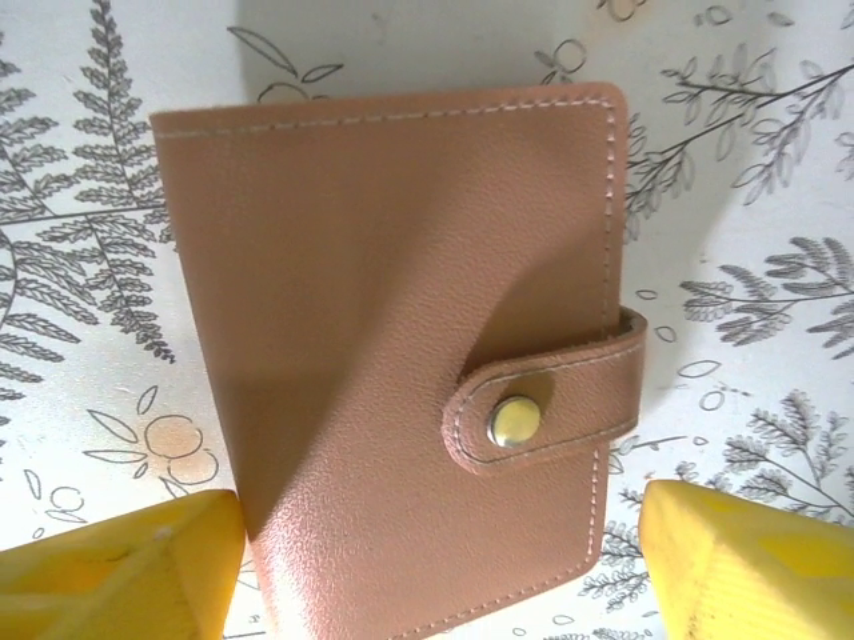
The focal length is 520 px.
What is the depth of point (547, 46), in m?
0.093
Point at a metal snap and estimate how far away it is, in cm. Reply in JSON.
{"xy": [513, 422], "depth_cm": 8.8}
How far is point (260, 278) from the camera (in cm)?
7.6
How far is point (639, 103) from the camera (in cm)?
10.1
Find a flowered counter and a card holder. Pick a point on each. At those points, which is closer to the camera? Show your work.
Flowered counter: pixel (747, 160), depth ≈ 11.0 cm
Card holder: pixel (400, 347), depth ≈ 8.4 cm
Depths: 8.4 < 11.0
Answer: card holder
